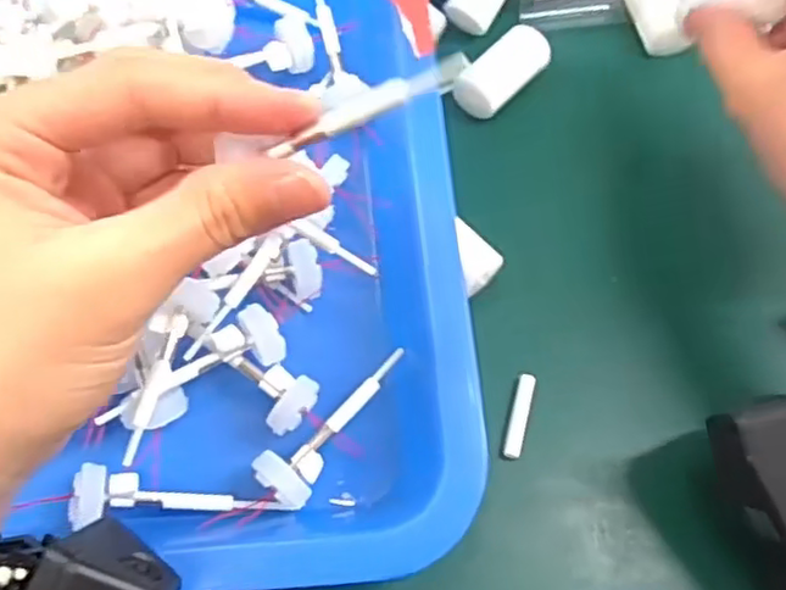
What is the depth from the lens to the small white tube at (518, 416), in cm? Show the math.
Edges: (528, 373), (509, 460)
Physical size across the line of sight ~ 3.1 cm
Size in pixels = sqrt((528 - 509)**2 + (460 - 373)**2) = 89 px
Focal length ~ 780 px
Distance from the camera = focal length * physical size / size in pixels = 780 * 3.1 / 89 = 27.2 cm
